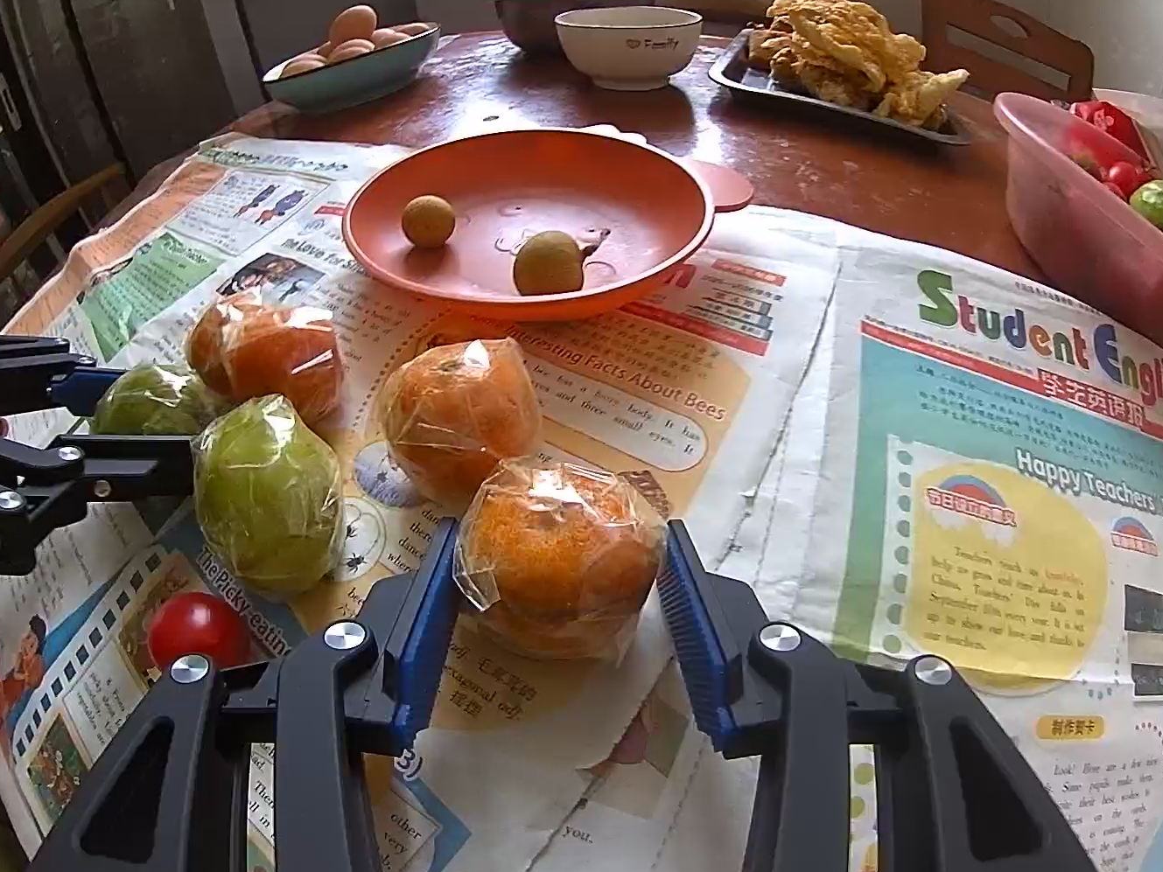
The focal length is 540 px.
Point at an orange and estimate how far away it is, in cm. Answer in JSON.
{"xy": [458, 411], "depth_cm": 12.3}
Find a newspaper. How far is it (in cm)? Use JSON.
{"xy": [671, 391], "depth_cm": 16.5}
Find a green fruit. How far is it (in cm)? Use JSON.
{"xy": [268, 486], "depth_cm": 11.3}
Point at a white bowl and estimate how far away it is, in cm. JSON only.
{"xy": [622, 48], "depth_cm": 31.8}
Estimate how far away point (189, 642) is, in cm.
9.9
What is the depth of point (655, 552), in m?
0.104
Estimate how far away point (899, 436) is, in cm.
14.6
